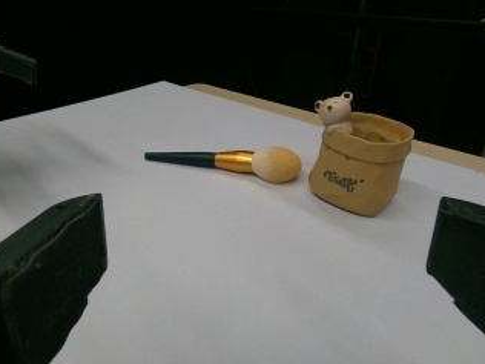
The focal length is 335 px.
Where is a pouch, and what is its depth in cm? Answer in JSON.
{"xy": [360, 173], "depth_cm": 29.3}
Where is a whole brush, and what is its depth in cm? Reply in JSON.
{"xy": [230, 160], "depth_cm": 37.9}
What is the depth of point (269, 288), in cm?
24.3
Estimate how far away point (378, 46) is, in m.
1.72
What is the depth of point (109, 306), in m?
0.23
